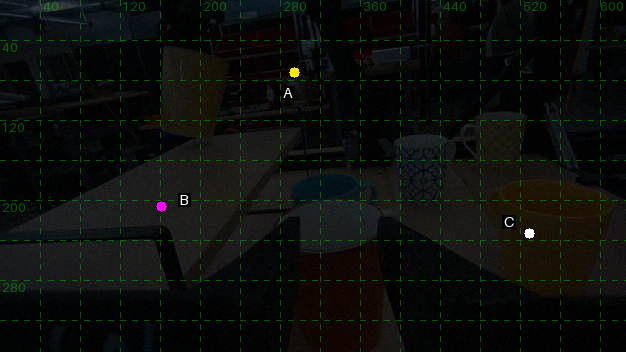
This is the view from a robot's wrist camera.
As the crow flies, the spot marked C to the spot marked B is 32.8 cm.
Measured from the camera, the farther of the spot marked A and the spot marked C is the spot marked A.
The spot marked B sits 27.1 cm from the camera.
